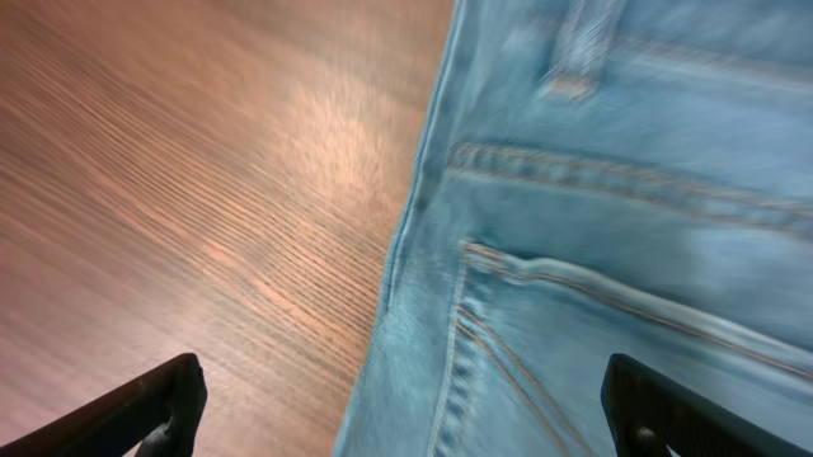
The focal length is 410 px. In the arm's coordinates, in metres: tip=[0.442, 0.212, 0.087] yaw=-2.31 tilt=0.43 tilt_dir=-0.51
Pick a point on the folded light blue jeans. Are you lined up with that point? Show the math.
Folded light blue jeans: at (610, 191)
Going straight down, the gripper lands at: (426, 295)
Gap right in the picture ≈ 0.080 m
Gap up in the picture ≈ 0.049 m
Picture right, in the arm's axes = (cos(yaw), sin(yaw)) = (cos(-2.31), sin(-2.31)) = (-0.674, -0.739)
Picture up, in the arm's axes = (-sin(yaw), cos(yaw)) = (0.739, -0.674)
Move = gap right · picture right + gap up · picture up = 0.080 · (-0.674, -0.739) + 0.049 · (0.739, -0.674) = (-0.018, -0.092) m
Target = tip + move = (0.442, 0.212) + (-0.018, -0.092) = (0.424, 0.120) m
Length of the move = √((-0.018)² + (-0.092)²) = 0.094 m
Lined up (within 0.02 m)? 0.094 ≥ 0.02, so no
